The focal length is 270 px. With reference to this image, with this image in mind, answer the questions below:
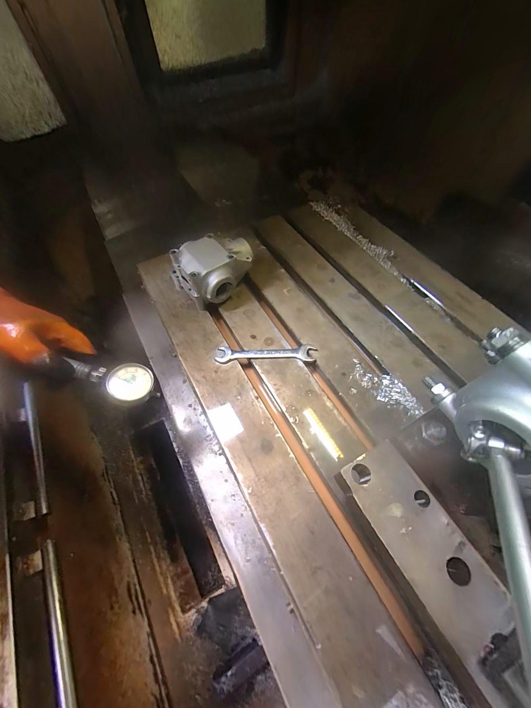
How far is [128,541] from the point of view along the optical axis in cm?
75.2

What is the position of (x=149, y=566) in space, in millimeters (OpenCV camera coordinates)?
(-323, 592, 742)

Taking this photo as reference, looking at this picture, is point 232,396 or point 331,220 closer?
point 232,396

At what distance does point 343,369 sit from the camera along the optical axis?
1.530ft

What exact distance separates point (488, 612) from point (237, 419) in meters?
0.326

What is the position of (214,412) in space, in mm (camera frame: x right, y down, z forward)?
(-83, 95, 431)

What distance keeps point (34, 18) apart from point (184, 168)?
63.8cm

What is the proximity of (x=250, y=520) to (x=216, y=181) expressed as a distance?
108.9 cm

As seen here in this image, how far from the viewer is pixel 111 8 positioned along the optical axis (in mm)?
1040

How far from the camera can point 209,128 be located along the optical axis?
1.297 meters

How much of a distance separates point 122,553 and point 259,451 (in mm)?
633

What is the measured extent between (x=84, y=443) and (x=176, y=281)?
0.646 m

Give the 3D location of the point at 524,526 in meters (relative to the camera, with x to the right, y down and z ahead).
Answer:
(0.132, 0.088, 0.136)

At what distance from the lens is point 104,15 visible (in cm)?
104.0

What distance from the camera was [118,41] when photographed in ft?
3.644

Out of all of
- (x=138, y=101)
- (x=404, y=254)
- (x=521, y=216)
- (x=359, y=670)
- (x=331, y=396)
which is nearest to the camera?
(x=359, y=670)

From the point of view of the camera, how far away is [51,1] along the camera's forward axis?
93.1 centimetres

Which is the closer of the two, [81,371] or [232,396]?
[81,371]

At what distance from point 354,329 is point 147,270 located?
1.555ft

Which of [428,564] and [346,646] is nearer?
[428,564]

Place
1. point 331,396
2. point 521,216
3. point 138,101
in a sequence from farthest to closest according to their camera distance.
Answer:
point 138,101 → point 521,216 → point 331,396

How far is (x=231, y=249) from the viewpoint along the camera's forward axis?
1.742 ft

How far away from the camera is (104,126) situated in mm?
1132
